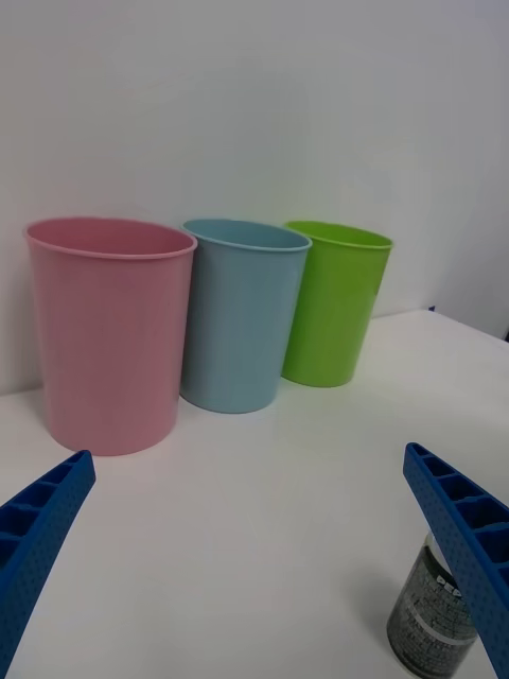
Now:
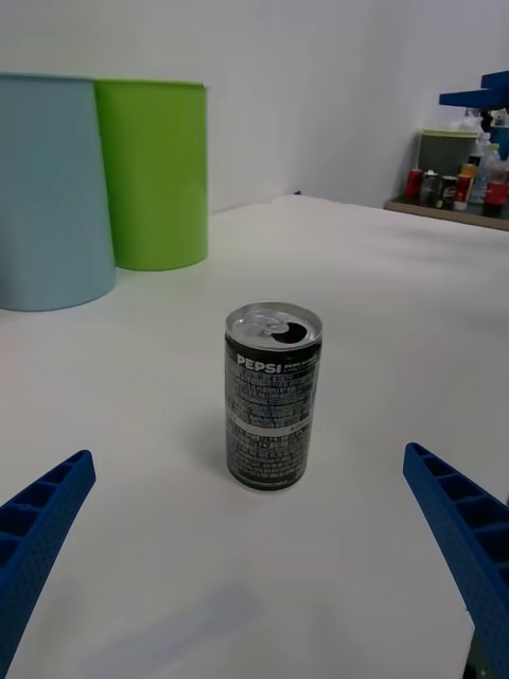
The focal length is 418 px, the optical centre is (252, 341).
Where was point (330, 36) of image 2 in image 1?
[496, 175]
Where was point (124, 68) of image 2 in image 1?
[318, 207]
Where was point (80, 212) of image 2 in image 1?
[272, 343]
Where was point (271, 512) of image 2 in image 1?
out of view
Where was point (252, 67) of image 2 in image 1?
[420, 203]
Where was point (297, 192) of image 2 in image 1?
[431, 308]
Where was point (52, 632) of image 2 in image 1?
out of view
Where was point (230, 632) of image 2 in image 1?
out of view
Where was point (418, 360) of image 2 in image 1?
out of view
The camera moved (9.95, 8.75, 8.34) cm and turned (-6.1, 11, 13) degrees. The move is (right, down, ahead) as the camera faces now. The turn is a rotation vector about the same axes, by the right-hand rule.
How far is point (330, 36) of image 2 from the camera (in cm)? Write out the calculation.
Same point in image 1: (496, 175)
Lens distortion: small
Corrected for the turn = (496, 175) rotated by (6.1, -11, -13) degrees = (363, 96)
Parallax in y = 96 - 36 = 60 px
Pixels from centre = 96 - 341 = -245 px
Depth = (focal length * move down - pixels from centre * move ahead) / parallax = (418 * 8.75 - (-245) * 8.34) / 60 = (3657.5 - (-2043.3)) / 60 = 5700.8 / 60 = 95.0 cm
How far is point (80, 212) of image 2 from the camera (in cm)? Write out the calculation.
Same point in image 1: (272, 343)
Lens distortion: small
Corrected for the turn = (272, 343) rotated by (6.1, -11, -13) degrees = (187, 303)
Parallax in x = 187 - 80 = 107 px
Pixels from centre = 187 - 252 = -65 px
Depth = (focal length * move right - pixels from centre * move ahead) / parallax = (418 * 9.95 - (-65) * 8.34) / 107 = (4159.1 - (-542.1)) / 107 = 4701.2 / 107 = 43.9 cm
